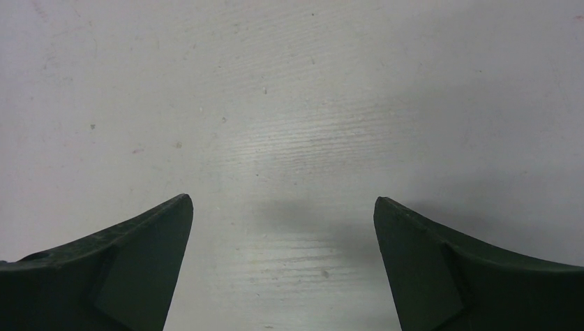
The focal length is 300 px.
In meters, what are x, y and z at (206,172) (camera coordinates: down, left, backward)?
(0.005, 0.064, -0.227)

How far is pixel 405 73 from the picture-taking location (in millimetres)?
186

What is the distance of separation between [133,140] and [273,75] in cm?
13.1

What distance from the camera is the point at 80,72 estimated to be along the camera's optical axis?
269 millimetres

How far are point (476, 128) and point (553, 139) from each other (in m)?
0.037

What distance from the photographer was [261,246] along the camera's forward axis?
0.697 feet

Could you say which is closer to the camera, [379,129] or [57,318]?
[57,318]

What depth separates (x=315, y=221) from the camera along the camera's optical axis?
0.660 ft

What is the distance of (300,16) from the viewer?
0.678 feet

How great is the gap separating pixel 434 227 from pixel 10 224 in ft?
1.255

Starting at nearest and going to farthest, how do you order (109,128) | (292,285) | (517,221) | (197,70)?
(517,221)
(292,285)
(197,70)
(109,128)

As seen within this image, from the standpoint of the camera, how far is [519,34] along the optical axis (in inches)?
6.60

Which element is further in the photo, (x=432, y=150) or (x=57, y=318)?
(x=432, y=150)

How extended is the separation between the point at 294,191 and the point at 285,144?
0.033 metres

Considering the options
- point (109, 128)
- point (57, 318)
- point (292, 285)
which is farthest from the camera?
point (109, 128)

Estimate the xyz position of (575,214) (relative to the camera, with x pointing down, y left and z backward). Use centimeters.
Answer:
(2.6, -14.9, -15.9)

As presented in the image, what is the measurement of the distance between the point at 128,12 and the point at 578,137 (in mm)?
326

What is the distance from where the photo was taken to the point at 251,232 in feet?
0.705

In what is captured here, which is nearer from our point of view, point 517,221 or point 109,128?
point 517,221

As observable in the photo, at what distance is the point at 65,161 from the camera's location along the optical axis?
0.893 feet

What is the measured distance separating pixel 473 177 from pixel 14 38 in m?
0.424

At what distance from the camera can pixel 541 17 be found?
0.540 ft

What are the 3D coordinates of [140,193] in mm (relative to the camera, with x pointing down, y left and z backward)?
(23, 124, -245)
